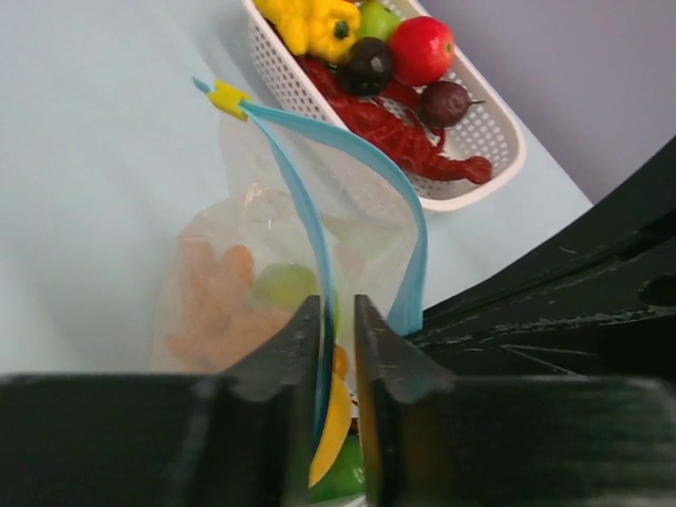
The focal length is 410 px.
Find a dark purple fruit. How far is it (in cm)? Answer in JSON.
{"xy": [370, 66], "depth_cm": 47.0}
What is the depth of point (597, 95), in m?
0.62
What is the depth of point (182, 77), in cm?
45.4
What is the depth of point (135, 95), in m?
0.42
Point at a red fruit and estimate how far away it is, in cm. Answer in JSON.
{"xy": [420, 50], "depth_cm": 47.6}
